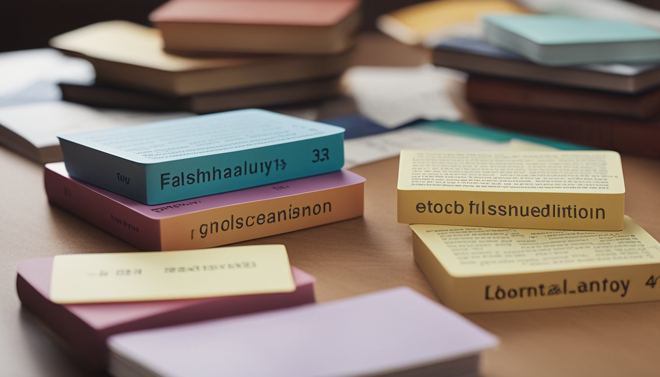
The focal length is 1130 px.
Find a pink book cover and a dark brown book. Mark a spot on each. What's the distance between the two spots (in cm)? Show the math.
Pink book cover: at (197, 210), depth ≈ 52.2 cm
Dark brown book: at (204, 98), depth ≈ 76.7 cm
Difference across the image ≈ 7.5 cm
Depth difference = 76.7 - 52.2 = 24.5 cm
Distance = sqrt(difference across the image^2 + depth difference^2) = sqrt(7.5^2 + 24.5^2) = 25.6 cm
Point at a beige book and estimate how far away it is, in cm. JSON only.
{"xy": [177, 71], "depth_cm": 74.4}
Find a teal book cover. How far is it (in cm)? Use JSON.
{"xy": [203, 154], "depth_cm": 53.3}
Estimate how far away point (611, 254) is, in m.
0.491
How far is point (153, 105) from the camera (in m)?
0.780
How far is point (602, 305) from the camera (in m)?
0.483
